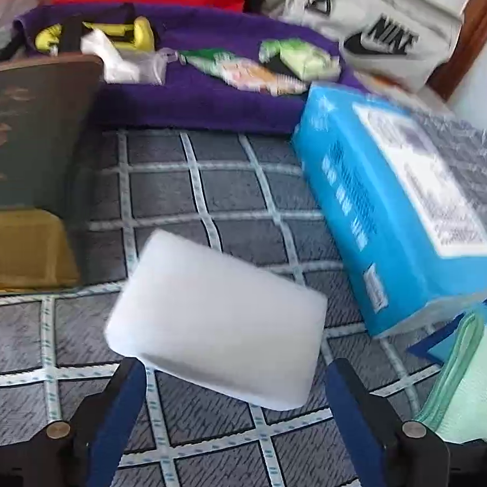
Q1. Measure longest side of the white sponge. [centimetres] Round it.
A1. roughly 8 cm

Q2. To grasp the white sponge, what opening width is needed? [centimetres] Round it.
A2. roughly 5 cm

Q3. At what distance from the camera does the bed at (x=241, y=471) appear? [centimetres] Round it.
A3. roughly 12 cm

